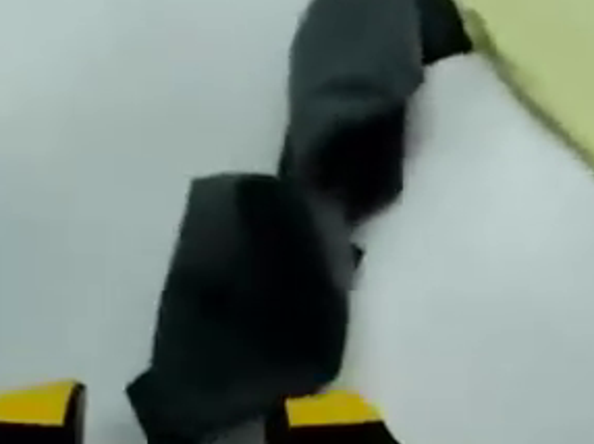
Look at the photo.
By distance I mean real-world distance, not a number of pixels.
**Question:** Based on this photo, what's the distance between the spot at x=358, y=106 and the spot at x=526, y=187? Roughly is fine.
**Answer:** 8 centimetres

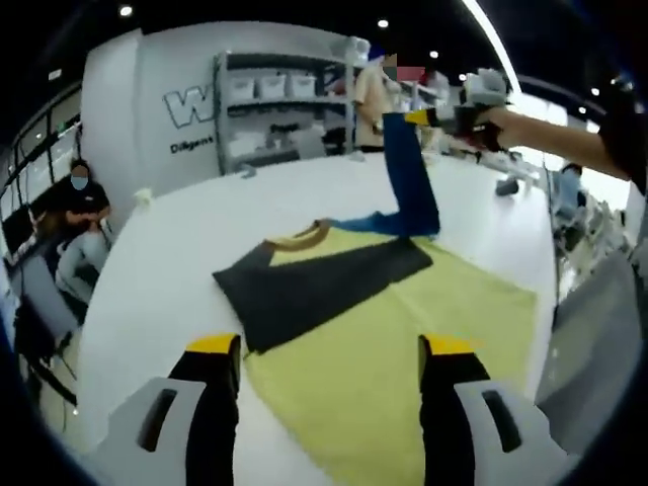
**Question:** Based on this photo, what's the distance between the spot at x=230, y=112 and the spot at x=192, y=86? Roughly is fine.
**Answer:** 62 centimetres

